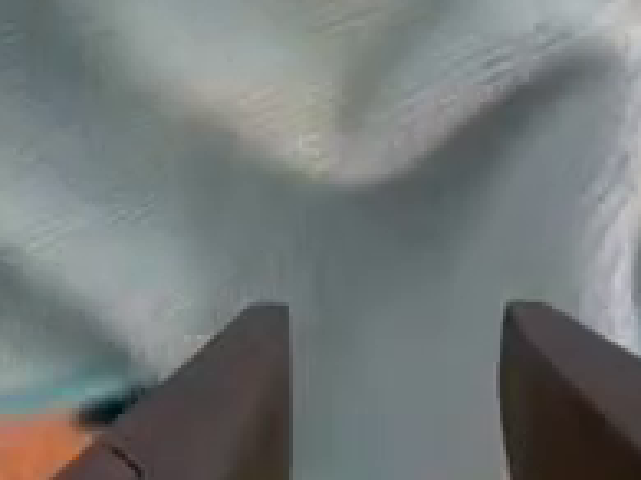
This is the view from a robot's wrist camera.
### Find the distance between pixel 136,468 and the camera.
Roughly 2.8 inches from the viewpoint.

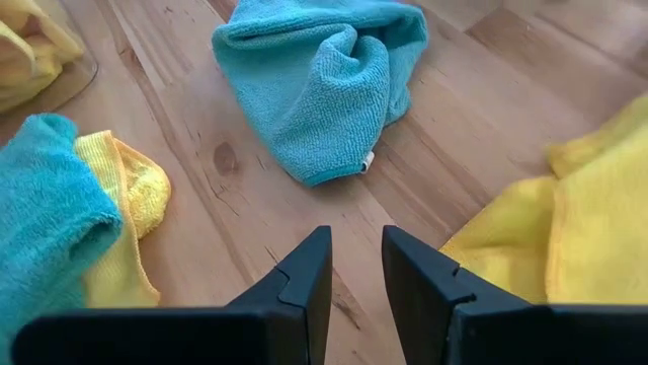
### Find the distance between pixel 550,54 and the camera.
Roughly 8.7 inches from the viewpoint.

